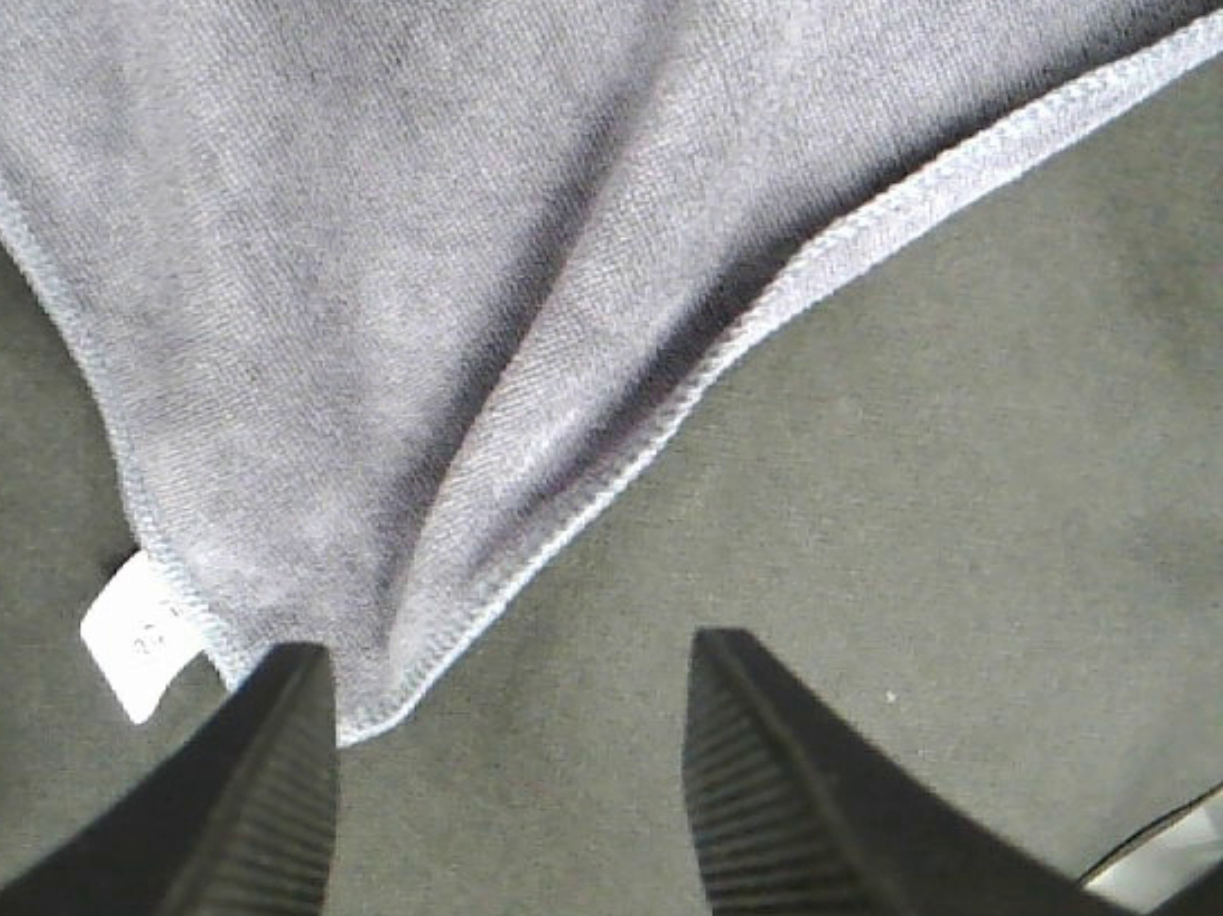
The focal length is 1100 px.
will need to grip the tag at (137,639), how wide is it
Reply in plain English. The real width of the tag at (137,639) is roughly 2 centimeters.
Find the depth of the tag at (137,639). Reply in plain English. The photo places the tag at (137,639) at a depth of 22 centimeters.
